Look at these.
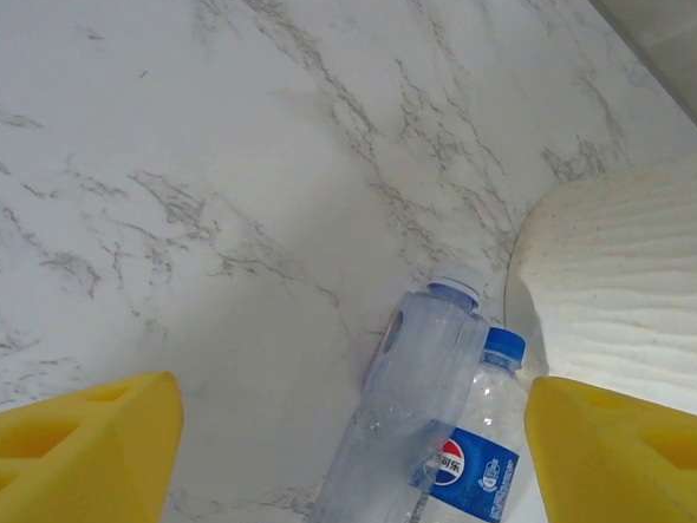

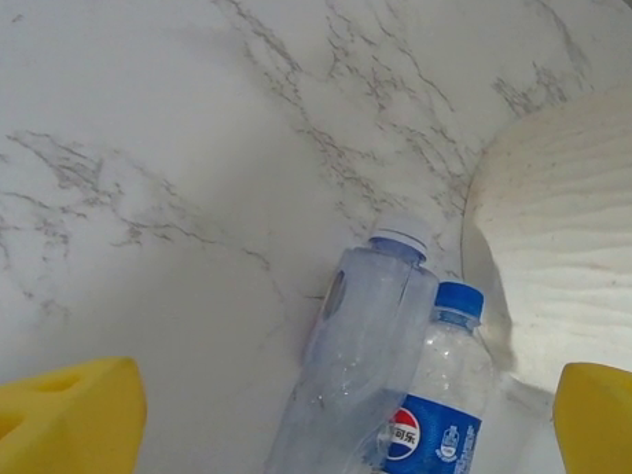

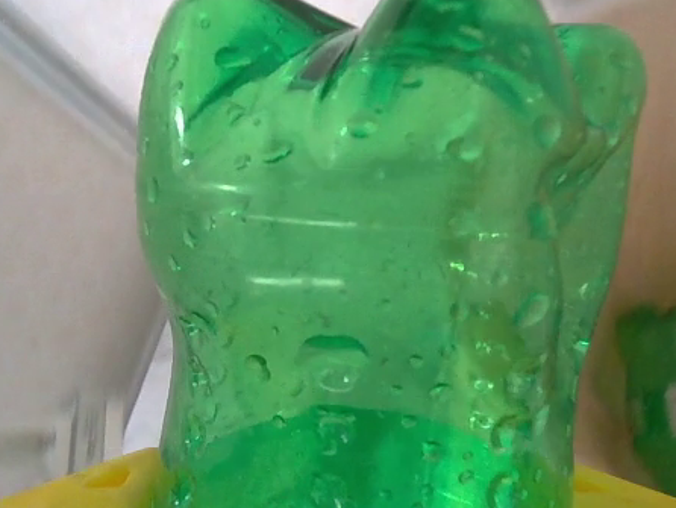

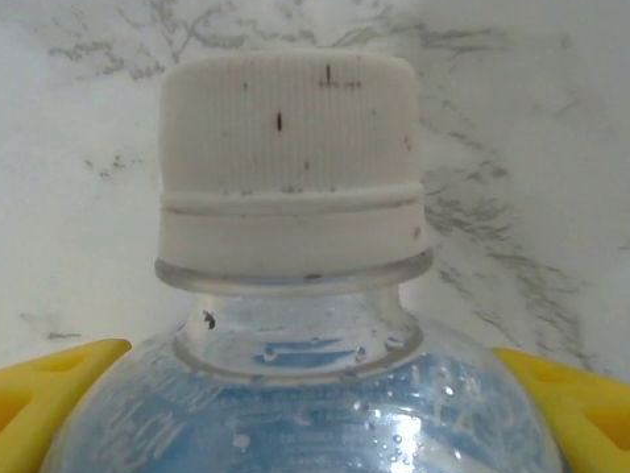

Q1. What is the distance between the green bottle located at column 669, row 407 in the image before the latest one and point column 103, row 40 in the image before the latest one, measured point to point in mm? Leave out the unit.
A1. 677

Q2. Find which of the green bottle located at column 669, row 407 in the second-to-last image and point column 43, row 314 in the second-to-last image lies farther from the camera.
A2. point column 43, row 314 in the second-to-last image

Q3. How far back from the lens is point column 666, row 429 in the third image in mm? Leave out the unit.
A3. 389

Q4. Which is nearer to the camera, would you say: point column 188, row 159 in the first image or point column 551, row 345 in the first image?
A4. point column 188, row 159 in the first image

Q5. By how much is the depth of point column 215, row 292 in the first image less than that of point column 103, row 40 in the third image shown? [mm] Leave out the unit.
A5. 453

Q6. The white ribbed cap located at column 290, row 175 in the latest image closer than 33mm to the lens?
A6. nope

